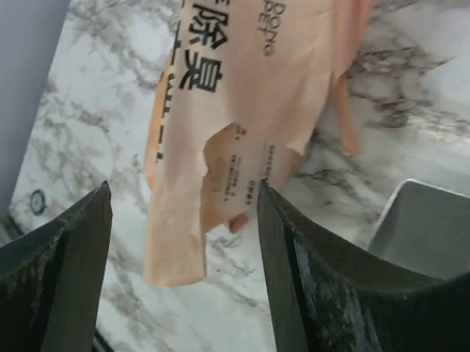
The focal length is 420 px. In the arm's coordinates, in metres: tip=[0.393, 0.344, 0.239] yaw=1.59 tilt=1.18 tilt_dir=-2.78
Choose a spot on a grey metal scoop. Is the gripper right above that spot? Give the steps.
Grey metal scoop: at (429, 233)
Going straight down, the gripper lands at: (378, 205)
Offset right in the image ≈ 0.037 m
Offset up in the image ≈ -0.020 m
Image right, in the arm's axes = (cos(yaw), sin(yaw)) = (cos(1.59), sin(1.59)) = (-0.019, 1.000)
Image up, in the arm's axes = (-sin(yaw), cos(yaw)) = (-1.000, -0.019)
Move = offset right × image right + offset up × image up = 0.037 × (-0.019, 1.000) + (-0.020) × (-1.000, -0.019) = (0.019, 0.037) m
Goal = tip + move = (0.393, 0.344) + (0.019, 0.037) = (0.412, 0.381) m
Length of the move = √(0.019² + 0.037²) = 0.042 m
Lined up (within 0.02 m)? 0.042 ≥ 0.02, so no
